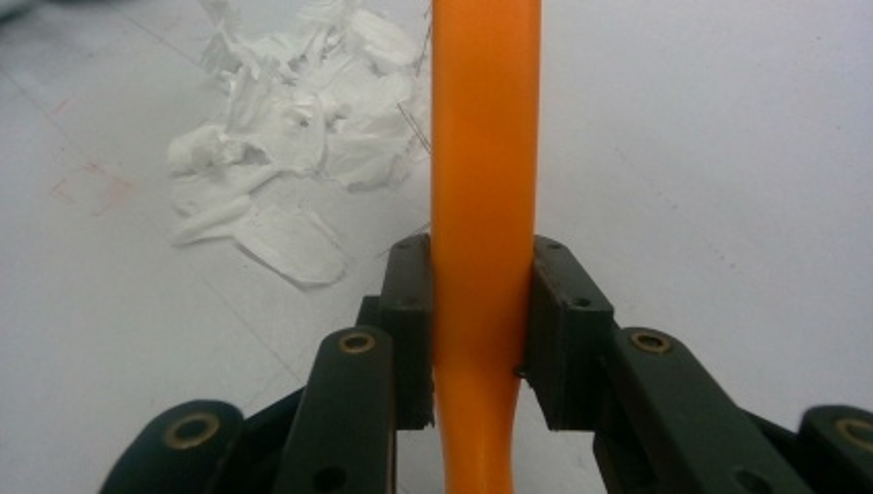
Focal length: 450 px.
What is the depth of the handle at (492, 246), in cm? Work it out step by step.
Actual size ≈ 2.1 cm
Opposite edges: (431, 246), (531, 247)
Size in the image = √((531 − 431)² + (247 − 246)²) = 100 px
Depth = focal length × actual size / size in the image = 450 × 2.1 / 100 = 9.4 cm
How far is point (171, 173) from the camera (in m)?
0.25
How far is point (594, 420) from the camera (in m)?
0.08
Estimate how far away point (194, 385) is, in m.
0.18
